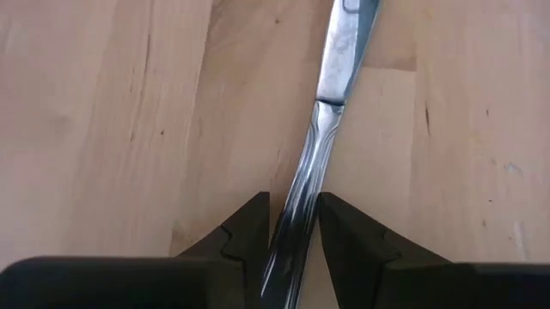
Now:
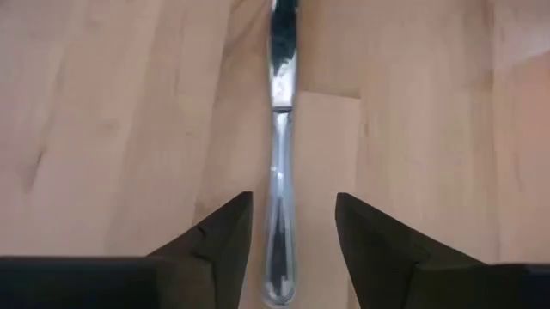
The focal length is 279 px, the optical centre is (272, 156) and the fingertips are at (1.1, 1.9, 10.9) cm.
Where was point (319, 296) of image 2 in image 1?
out of view
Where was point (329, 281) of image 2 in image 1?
out of view
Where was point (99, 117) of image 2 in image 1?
[46, 110]
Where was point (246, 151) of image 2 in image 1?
[246, 149]
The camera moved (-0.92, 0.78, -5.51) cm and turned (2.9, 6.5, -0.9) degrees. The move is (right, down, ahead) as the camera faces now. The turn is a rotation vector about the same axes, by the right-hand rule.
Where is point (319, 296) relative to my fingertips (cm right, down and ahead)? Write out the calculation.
Same point in image 1: out of view, so can't triangulate
Estimated depth ≈ 15.5 cm
Right of the camera = (x − centre x) × depth / focal length = (319 − 272) × 15.5 / 279 = 2.6 cm
Down from the camera = (y − centre y) × depth / focal length = (296 − 156) × 15.5 / 279 = 7.8 cm
From the fingertips = (right, down, depth) − fingertips = (2.6, 7.8, 15.5) − (1.1, 1.9, 10.9) = (1.5, 5.9, 4.6) cm
Between the fingers? no
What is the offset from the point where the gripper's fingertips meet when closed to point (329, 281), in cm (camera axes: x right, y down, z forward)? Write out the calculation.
Same point in image 1: out of view, so can't triangulate
Estimated depth ≈ 15.7 cm
Right of the camera = (x − centre x) × depth / focal length = (329 − 272) × 15.7 / 279 = 3.2 cm
Down from the camera = (y − centre y) × depth / focal length = (281 − 156) × 15.7 / 279 = 7.0 cm
From the fingertips = (right, down, depth) − fingertips = (3.2, 7.0, 15.7) − (1.1, 1.9, 10.9) = (2.1, 5.1, 4.8) cm
Between the fingers? no
